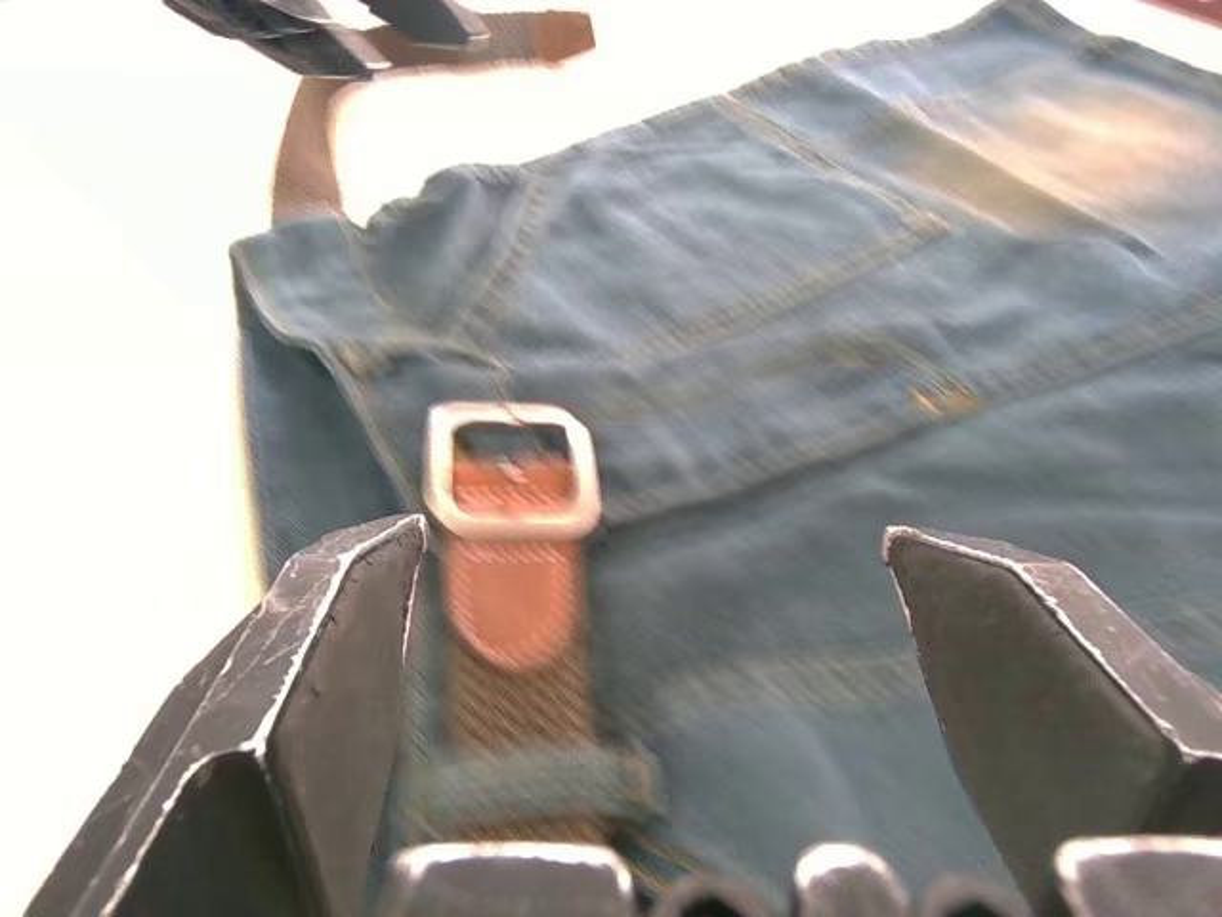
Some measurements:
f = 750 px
> Work out how far the strap located at (312,161) is from the camera's viewpoint. Answer in inches.
13.7 inches or so.
> is the silver buckle over 3 inches wide
Reply YES or NO.
NO.
